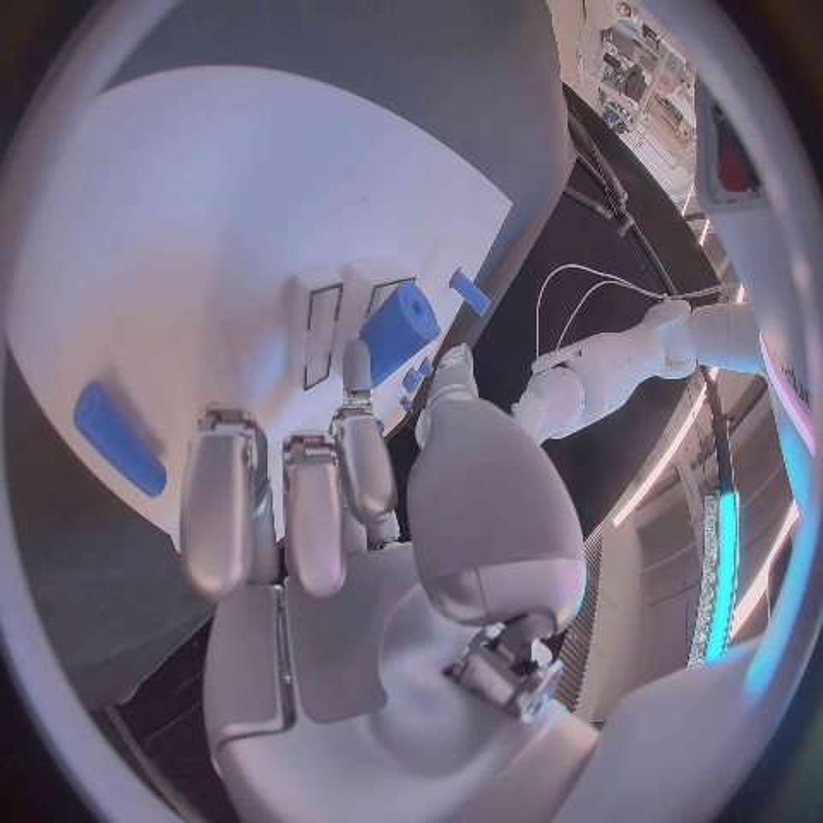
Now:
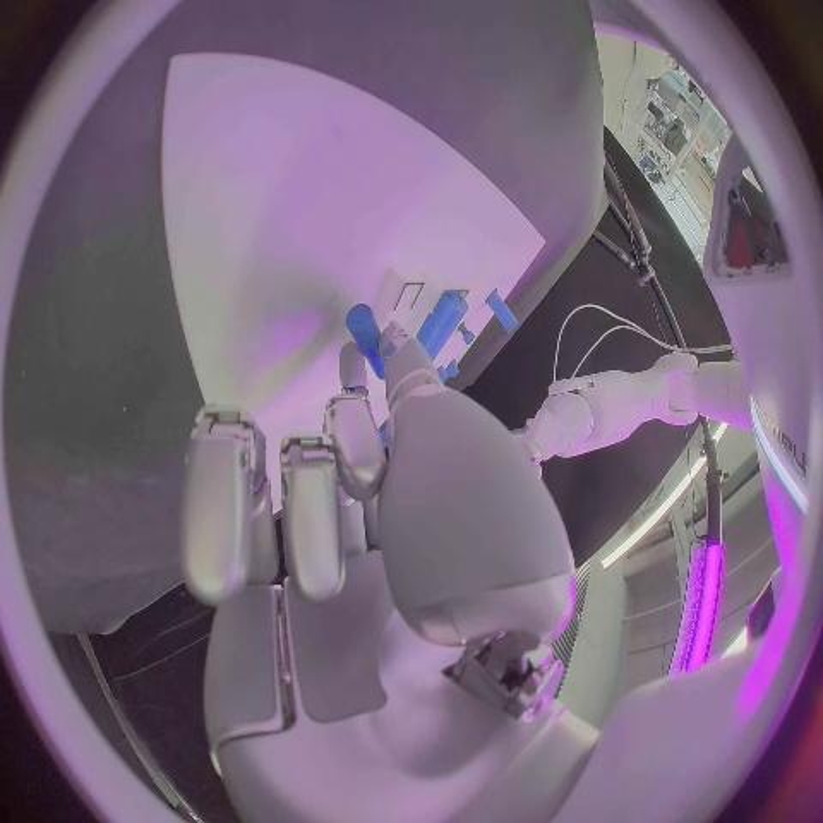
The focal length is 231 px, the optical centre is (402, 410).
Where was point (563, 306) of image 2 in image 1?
[539, 272]
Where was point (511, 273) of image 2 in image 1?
[477, 246]
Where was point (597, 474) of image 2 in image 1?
[596, 438]
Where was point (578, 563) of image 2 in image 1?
[589, 532]
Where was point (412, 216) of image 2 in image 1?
[301, 195]
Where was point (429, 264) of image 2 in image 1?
[354, 255]
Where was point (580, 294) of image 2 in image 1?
[556, 256]
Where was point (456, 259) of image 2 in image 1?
[395, 240]
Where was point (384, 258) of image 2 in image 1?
[276, 264]
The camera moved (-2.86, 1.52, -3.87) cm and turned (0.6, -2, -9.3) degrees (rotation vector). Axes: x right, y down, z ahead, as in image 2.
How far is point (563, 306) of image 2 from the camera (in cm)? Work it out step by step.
Match in image 1: (539, 272)
Lens distortion: too large to triangulate
Depth ≈ 57.9 cm
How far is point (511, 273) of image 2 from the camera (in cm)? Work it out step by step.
Match in image 1: (477, 246)
Lens distortion: too large to triangulate
Depth ≈ 25.6 cm
